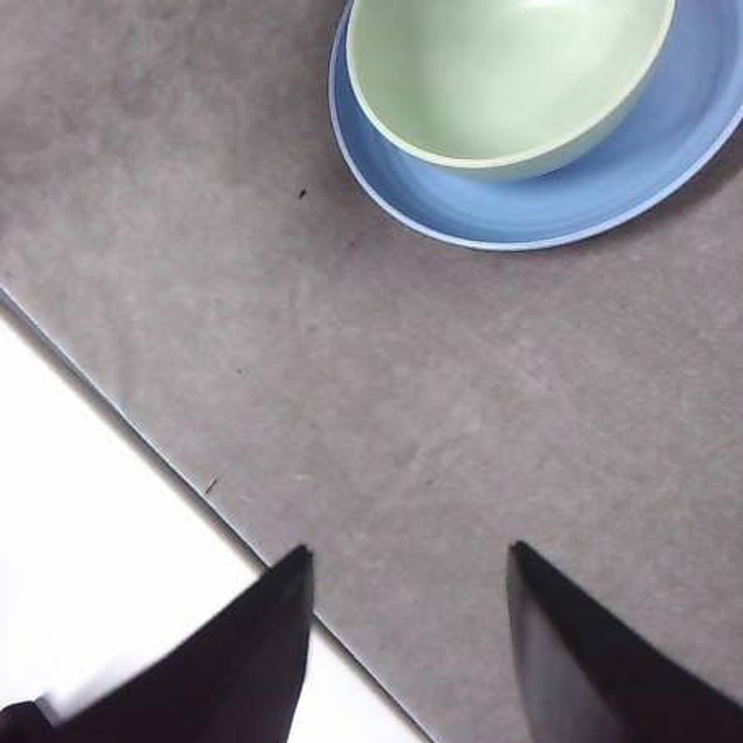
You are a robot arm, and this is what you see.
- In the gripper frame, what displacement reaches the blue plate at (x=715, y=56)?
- Right 5.1in, up 3.6in, forward 9.4in
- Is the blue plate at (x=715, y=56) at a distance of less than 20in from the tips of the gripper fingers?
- Yes
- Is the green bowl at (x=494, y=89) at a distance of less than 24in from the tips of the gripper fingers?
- Yes
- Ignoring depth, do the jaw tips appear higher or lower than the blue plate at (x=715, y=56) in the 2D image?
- Lower
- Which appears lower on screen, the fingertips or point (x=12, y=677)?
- Point (x=12, y=677)
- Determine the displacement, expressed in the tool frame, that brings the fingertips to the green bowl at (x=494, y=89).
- Right 1.6in, up 3.1in, forward 11.0in
